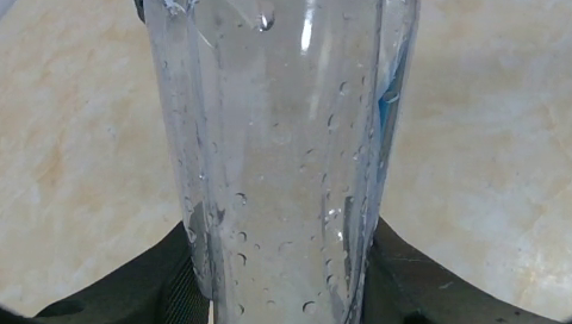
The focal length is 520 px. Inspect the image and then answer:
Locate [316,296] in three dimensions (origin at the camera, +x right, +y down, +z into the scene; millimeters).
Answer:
(6, 25, 95)

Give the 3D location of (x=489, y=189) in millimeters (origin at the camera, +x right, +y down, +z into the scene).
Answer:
(119, 16, 302)

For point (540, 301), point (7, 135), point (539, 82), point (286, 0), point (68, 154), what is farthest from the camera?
point (7, 135)

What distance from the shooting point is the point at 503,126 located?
1.044ft

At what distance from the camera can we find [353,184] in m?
0.092

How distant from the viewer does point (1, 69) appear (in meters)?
0.577

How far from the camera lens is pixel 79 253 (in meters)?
0.392

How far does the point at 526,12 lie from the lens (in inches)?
13.99

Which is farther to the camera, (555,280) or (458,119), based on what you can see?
(458,119)

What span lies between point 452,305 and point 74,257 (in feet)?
1.205

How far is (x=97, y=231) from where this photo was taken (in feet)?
1.300

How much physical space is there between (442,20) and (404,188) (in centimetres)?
14.1

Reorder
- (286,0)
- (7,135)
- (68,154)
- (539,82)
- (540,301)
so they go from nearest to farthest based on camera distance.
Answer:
(286,0), (540,301), (539,82), (68,154), (7,135)

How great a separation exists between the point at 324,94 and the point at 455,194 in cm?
24.5

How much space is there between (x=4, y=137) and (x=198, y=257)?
0.486 m

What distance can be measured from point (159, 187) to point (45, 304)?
117 millimetres

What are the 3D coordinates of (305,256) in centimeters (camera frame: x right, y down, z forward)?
(0.3, 1.7, 9.3)

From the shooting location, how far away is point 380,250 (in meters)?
0.105

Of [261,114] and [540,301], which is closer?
[261,114]

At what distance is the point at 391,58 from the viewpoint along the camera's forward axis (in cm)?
8.8

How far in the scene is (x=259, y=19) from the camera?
0.257ft

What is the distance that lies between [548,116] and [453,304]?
10.73 inches

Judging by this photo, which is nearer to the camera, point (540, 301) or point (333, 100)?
point (333, 100)
